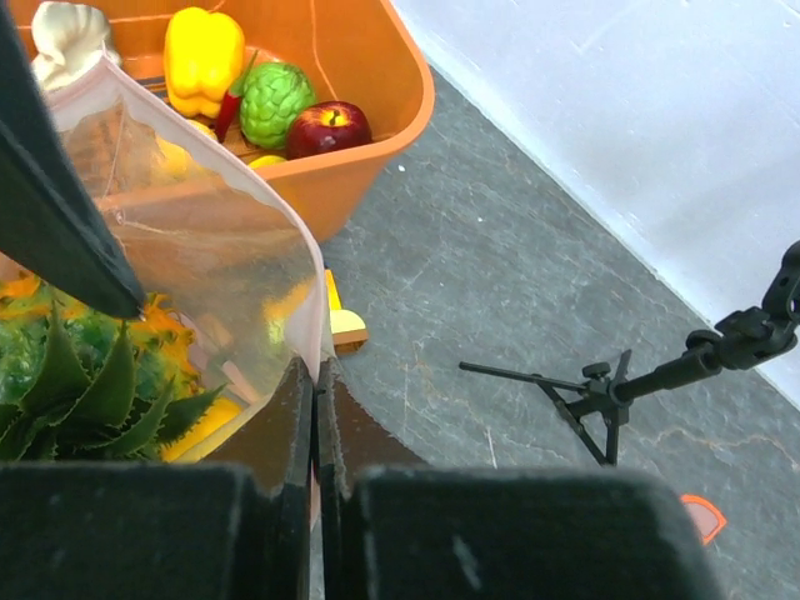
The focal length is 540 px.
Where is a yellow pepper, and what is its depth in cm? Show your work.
Location: (203, 53)
Opposite edges: (163, 63), (244, 63)
Apparent span = 244 - 163 = 81 px
True span ≈ 7.0 cm
Distance from the camera = focal length * true span / apparent span = 540 * 7.0 / 81 = 46.7 cm
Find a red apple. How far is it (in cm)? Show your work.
Location: (329, 128)
Opposite edges: (288, 135), (367, 118)
Apparent span = sqrt((367 - 288)^2 + (135 - 118)^2) = 81 px
True span ≈ 6.4 cm
Distance from the camera = focal length * true span / apparent span = 540 * 6.4 / 81 = 42.7 cm
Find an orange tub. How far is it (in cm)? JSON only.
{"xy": [381, 111], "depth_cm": 44.0}
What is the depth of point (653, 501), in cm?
3.3
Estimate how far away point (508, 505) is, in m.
0.032
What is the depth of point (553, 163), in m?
0.623
